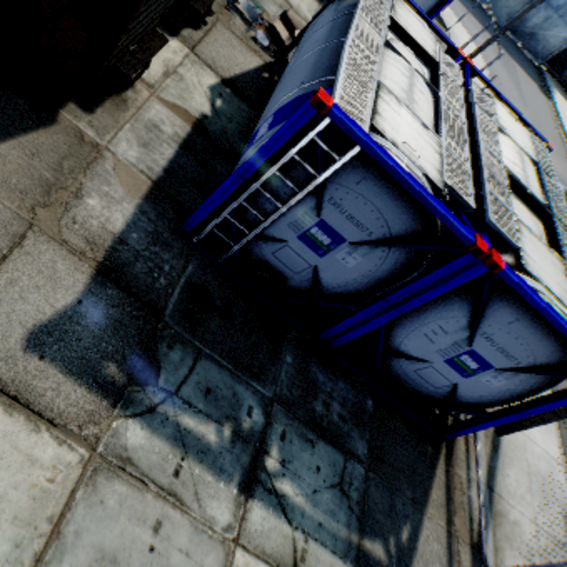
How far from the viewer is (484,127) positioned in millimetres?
10168

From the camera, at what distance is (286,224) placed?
735 centimetres

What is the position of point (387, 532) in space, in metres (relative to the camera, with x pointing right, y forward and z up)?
(1.42, 7.98, -3.51)

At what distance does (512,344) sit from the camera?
811 cm

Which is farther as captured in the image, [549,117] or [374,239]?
[549,117]

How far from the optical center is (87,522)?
5.16 meters

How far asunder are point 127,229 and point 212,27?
660 centimetres

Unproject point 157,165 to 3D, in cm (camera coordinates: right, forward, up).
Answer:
(-202, 822, 187)

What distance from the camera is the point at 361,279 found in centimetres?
788

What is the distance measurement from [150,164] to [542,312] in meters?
5.92

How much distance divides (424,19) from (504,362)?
24.2 ft

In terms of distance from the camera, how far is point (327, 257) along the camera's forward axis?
24.9 ft

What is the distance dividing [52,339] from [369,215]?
4189mm

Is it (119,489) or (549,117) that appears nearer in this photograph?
(119,489)

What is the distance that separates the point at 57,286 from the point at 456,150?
6120mm

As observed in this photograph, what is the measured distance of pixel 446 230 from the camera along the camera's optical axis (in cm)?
859

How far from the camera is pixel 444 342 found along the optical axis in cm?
829

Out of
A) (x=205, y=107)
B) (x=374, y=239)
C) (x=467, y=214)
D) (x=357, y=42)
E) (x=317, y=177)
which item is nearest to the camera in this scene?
(x=317, y=177)

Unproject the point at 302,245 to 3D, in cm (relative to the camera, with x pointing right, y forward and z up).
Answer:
(24, 754, 54)

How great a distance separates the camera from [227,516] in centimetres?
629

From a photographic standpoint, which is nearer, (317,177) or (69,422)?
(69,422)

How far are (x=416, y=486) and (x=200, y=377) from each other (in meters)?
4.17

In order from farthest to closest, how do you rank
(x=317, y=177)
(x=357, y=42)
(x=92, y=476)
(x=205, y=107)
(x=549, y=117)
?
(x=549, y=117)
(x=205, y=107)
(x=357, y=42)
(x=317, y=177)
(x=92, y=476)
